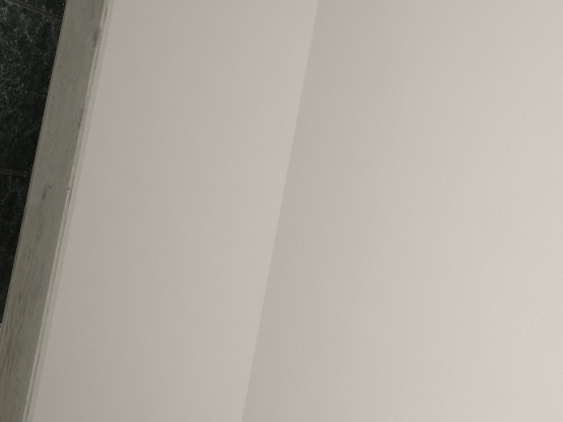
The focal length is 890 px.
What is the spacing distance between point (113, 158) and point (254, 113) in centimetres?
53

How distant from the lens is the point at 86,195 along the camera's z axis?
118 inches

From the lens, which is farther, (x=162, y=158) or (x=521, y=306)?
(x=162, y=158)

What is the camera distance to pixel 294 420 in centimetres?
262

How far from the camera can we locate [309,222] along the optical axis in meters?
2.63

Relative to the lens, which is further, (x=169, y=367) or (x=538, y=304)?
(x=169, y=367)

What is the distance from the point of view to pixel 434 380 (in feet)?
7.80

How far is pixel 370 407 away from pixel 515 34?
1.09m

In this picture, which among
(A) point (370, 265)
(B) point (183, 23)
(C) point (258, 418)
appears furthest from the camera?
(B) point (183, 23)

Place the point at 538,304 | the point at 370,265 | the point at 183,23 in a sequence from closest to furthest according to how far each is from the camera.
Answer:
1. the point at 538,304
2. the point at 370,265
3. the point at 183,23

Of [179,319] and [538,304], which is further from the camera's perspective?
[179,319]

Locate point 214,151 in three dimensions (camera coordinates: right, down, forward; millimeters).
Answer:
(-209, -188, 2797)

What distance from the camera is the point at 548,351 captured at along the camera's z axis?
2210mm

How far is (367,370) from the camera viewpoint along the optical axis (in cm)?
249

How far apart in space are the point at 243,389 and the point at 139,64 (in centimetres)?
109

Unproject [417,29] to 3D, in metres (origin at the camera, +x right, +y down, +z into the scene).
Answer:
(0.39, -0.51, 2.47)

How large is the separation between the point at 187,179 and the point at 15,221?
12.6ft

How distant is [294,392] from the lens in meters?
2.62

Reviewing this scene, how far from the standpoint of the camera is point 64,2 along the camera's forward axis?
6.32m

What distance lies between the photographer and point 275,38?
2.72 metres

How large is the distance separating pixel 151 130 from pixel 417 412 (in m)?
1.22

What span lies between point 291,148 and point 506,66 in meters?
0.71

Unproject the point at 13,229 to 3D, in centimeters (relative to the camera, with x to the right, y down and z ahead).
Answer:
(-186, 12, 633)
